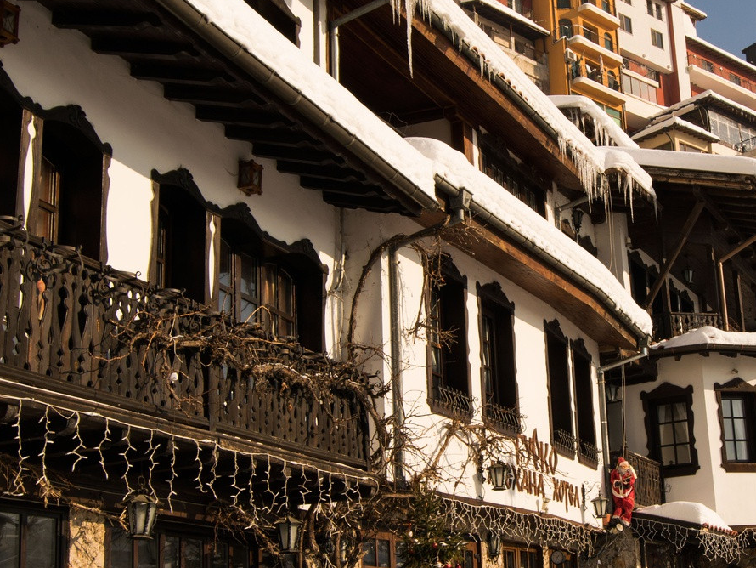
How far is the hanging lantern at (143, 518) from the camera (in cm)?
965.6
